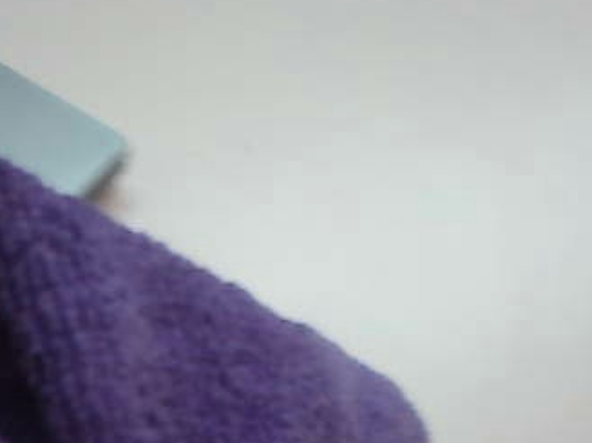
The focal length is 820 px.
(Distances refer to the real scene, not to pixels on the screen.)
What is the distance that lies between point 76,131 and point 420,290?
0.439 feet

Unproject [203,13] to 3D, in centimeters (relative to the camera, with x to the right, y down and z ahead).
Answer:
(-4.1, -9.1, 37.1)

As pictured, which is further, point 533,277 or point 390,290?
point 533,277

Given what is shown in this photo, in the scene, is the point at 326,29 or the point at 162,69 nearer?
the point at 162,69

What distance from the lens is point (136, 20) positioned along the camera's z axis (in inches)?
13.90

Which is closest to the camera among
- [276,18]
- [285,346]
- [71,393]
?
[71,393]

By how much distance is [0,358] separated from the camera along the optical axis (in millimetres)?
95

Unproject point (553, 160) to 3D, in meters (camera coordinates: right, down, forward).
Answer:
(0.115, -0.027, 0.379)

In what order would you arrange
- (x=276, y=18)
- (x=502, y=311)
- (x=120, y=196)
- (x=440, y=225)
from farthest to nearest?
(x=276, y=18) → (x=440, y=225) → (x=502, y=311) → (x=120, y=196)

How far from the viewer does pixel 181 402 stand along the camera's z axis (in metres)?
0.100

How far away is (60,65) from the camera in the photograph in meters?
0.321

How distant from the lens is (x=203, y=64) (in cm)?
34.9

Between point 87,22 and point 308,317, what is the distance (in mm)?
159

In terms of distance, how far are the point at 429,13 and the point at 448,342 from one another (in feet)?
0.667

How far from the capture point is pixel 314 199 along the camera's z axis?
31.6 centimetres

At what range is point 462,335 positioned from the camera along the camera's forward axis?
11.58 inches

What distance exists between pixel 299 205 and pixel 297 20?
0.380ft

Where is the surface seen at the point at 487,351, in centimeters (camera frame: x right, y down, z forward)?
(6.8, 4.6, 29.3)

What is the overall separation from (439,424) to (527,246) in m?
0.101

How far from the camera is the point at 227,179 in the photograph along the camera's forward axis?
30.9cm

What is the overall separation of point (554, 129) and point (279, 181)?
0.152m

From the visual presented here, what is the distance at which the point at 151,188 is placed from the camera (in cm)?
29.4
